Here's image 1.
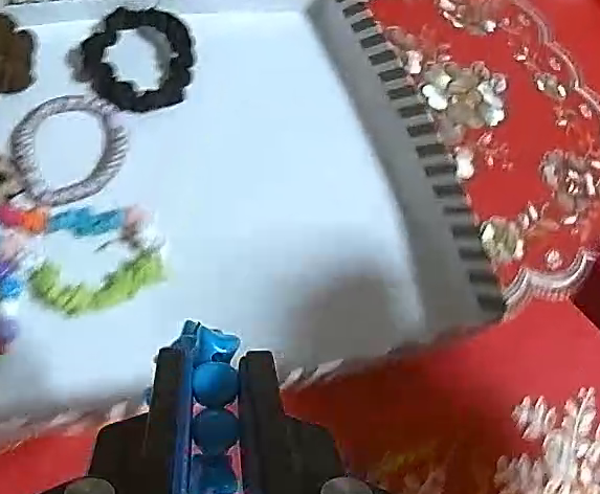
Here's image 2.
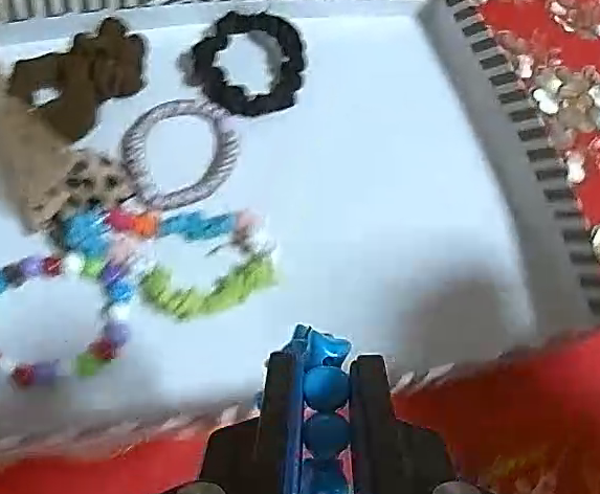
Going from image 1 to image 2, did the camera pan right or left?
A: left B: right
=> A
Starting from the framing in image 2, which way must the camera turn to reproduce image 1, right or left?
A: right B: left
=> A
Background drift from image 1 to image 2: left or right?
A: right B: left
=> A
